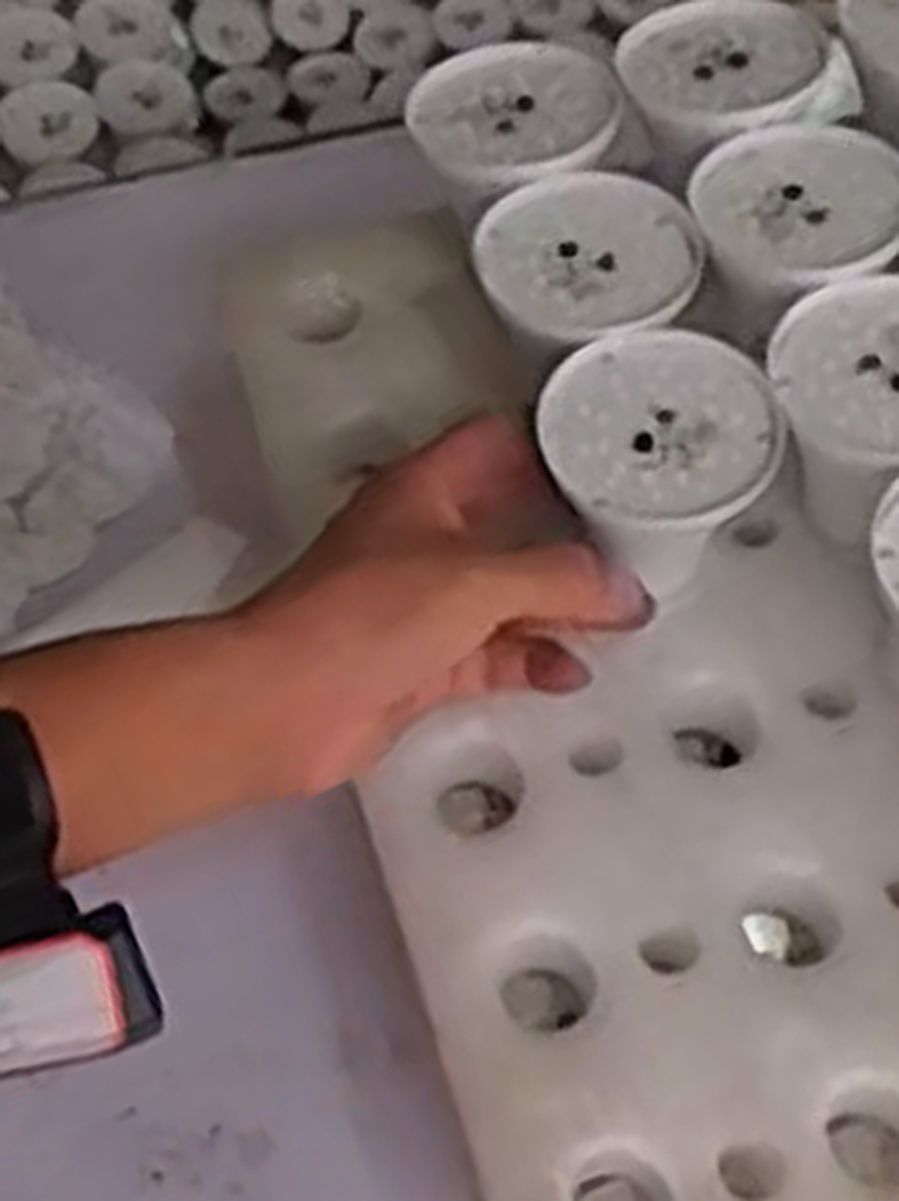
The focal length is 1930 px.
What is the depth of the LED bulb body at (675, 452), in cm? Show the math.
Edge pixels: (574, 351), (735, 518)
Physical span ≈ 6.7 cm
Span in pixels = sqrt((735 - 574)^2 + (518 - 351)^2) = 232 px
Depth = focal length * physical span / span in pixels = 1930 * 6.7 / 232 = 55.7 cm
